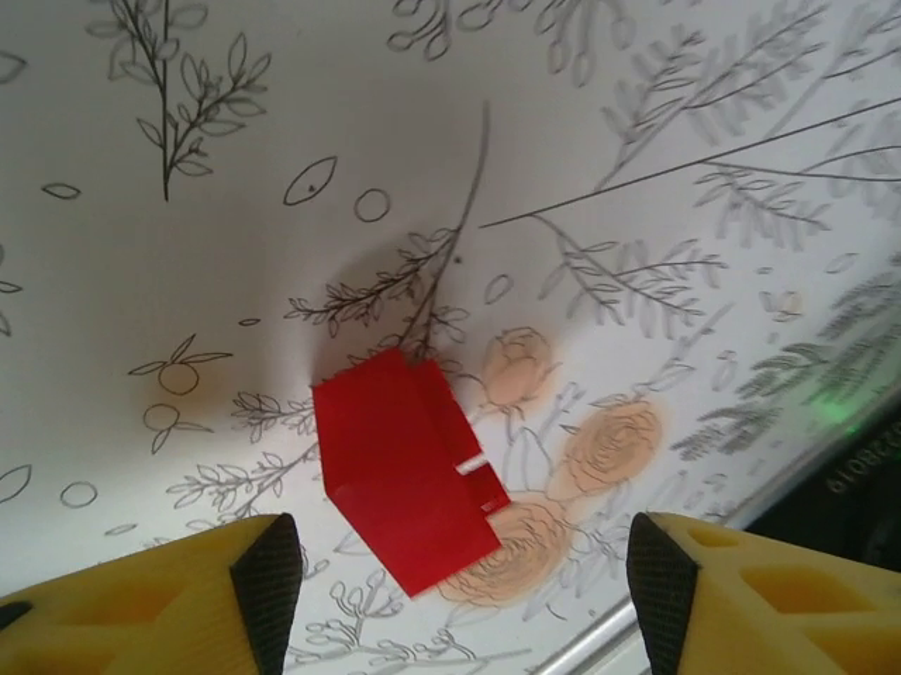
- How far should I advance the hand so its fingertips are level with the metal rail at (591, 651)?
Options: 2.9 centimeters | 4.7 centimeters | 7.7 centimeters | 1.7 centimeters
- 4.7 centimeters
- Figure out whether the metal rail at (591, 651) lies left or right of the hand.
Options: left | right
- right
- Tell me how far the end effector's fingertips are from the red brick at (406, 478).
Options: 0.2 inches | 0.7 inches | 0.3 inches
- 0.7 inches
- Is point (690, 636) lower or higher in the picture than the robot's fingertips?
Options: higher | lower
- lower
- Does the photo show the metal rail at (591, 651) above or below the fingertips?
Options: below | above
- below
